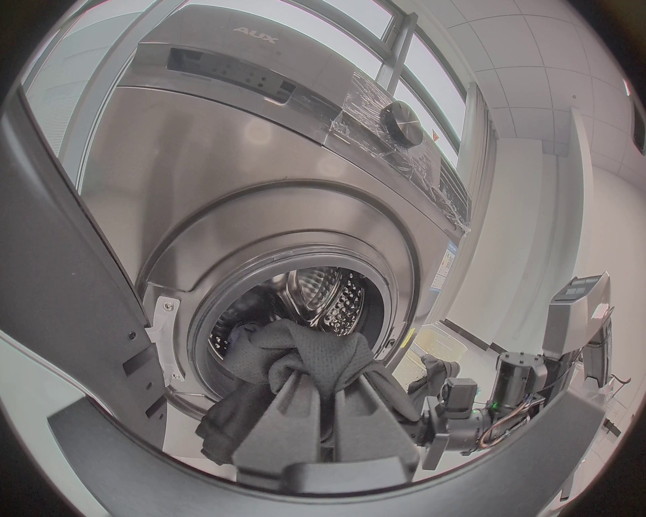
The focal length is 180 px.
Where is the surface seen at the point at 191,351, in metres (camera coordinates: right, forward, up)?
(-0.150, 0.156, -0.109)

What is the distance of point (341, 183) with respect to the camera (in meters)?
0.168

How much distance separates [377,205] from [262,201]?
0.131m

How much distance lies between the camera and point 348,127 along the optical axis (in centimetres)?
14.6

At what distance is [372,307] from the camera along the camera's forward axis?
1.026ft

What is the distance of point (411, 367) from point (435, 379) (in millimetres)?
115

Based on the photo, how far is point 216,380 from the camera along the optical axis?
19.1 centimetres

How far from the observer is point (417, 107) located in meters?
1.051

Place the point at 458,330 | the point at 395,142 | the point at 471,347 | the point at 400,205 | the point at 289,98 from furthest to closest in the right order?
the point at 458,330
the point at 471,347
the point at 400,205
the point at 395,142
the point at 289,98

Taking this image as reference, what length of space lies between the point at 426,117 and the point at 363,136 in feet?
5.608

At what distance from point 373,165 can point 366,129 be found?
3.9 cm

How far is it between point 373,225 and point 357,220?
27 millimetres

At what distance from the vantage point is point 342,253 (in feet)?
0.661

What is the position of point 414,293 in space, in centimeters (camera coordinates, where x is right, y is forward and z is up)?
(17.6, 30.6, -6.8)

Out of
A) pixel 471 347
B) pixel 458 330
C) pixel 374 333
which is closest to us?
pixel 374 333

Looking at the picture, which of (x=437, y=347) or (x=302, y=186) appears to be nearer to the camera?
(x=302, y=186)

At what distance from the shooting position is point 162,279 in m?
0.128

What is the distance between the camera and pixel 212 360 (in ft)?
0.724

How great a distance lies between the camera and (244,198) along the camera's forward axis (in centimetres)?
14.0

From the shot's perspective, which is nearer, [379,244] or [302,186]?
[302,186]

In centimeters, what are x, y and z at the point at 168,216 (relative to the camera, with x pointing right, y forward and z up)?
(-12.7, 11.3, 3.4)

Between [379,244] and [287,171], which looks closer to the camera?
[287,171]

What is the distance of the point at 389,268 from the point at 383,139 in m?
0.177
